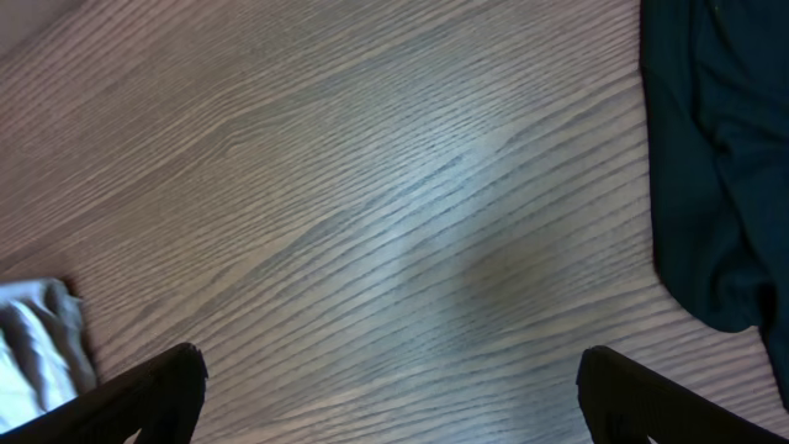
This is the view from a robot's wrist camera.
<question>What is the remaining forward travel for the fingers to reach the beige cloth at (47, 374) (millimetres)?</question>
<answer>171 millimetres.</answer>
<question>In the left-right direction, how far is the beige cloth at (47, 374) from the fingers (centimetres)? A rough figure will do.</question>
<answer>That's 28 centimetres to the left.</answer>
